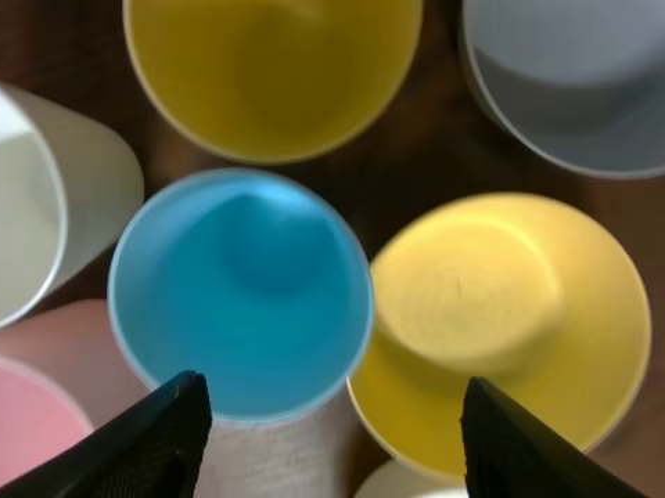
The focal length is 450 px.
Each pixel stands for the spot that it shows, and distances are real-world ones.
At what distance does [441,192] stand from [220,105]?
10.3cm

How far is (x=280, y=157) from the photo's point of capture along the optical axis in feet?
0.407

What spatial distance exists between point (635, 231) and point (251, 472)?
225mm

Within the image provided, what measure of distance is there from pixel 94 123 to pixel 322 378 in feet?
0.444

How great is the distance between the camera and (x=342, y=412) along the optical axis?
0.745 feet

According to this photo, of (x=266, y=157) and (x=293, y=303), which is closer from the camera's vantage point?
(x=266, y=157)

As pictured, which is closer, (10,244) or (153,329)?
(153,329)

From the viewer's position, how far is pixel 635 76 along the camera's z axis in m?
0.195

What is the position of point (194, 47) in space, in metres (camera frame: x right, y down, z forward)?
(-0.047, -0.068, 0.150)

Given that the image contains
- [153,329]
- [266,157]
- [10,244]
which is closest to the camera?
[266,157]

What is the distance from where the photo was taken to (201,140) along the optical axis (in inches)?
4.84

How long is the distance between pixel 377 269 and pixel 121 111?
132mm

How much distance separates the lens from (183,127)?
12.2 centimetres

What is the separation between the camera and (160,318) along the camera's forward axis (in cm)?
14.8

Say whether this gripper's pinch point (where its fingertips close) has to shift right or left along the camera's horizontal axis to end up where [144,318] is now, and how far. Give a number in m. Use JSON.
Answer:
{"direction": "left", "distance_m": 0.059}

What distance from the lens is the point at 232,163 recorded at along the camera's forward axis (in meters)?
0.202

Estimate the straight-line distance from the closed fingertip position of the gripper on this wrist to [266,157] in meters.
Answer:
0.069

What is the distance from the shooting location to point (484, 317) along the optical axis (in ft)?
0.712

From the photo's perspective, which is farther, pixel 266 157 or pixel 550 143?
pixel 550 143

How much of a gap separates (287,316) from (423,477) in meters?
0.093

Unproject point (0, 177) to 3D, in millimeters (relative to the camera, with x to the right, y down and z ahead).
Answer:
(-134, -29, 178)

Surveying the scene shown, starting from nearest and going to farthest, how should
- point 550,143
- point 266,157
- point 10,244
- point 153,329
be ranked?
point 266,157 → point 153,329 → point 10,244 → point 550,143

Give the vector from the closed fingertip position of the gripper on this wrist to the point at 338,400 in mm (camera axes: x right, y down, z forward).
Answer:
(4, 42, 131)

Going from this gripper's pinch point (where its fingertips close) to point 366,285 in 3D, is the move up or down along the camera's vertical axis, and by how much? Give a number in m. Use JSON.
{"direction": "up", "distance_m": 0.024}

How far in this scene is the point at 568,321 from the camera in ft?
0.685

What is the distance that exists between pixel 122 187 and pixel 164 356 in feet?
0.239

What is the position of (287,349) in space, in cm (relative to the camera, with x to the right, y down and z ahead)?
(-1.7, 3.8, 17.1)
